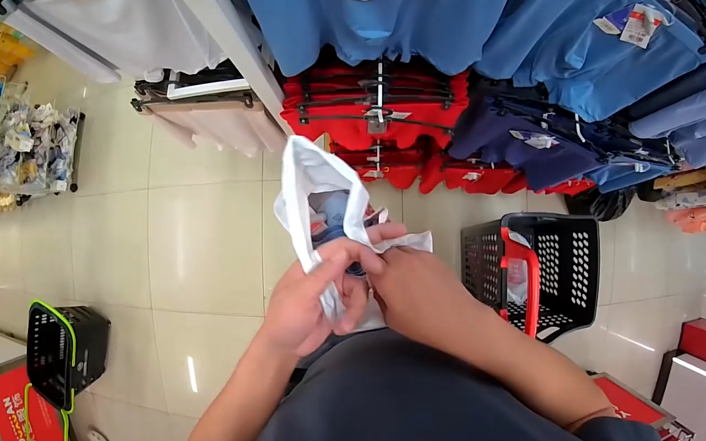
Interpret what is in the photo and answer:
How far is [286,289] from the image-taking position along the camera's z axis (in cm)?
29.0

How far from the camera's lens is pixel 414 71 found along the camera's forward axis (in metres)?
0.59

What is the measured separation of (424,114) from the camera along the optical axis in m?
0.62

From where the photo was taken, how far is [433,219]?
1381mm

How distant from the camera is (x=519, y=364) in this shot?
258 millimetres

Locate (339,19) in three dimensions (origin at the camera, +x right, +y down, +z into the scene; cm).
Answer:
(-1.2, -24.4, 35.7)

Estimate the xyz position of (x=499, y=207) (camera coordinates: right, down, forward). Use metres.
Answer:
(0.608, -0.063, 1.318)

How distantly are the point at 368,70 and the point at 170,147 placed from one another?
1.26m

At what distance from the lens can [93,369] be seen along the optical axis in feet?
4.00

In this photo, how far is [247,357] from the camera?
1.000ft

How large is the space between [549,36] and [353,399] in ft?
1.73

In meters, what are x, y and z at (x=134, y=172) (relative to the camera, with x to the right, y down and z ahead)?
(-1.075, -0.258, 1.416)

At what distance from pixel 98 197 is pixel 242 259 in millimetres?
915

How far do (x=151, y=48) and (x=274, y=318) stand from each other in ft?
1.42

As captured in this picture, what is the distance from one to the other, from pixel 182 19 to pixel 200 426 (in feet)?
1.64

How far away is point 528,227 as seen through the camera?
1.34 metres

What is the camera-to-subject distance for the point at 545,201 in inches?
54.31
